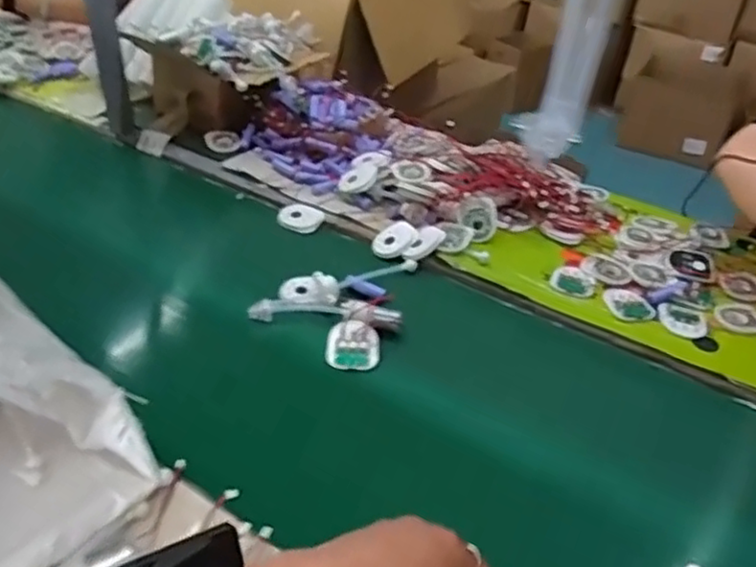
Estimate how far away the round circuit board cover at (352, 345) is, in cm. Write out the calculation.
Edges: (325, 346), (380, 346)
Actual span ≈ 5.6 cm
Span in pixels = 380 − 325 = 55 px
Focal length ≈ 670 px
Distance = focal length × actual span ÷ span in pixels = 670 × 5.6 ÷ 55 = 68.2 cm
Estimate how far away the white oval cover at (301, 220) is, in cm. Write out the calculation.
Edges: (278, 211), (321, 225)
Actual span ≈ 6.0 cm
Span in pixels = √((321 − 278)² + (225 − 211)²) = 45 px
Distance = focal length × actual span ÷ span in pixels = 670 × 6.0 ÷ 45 = 89.3 cm
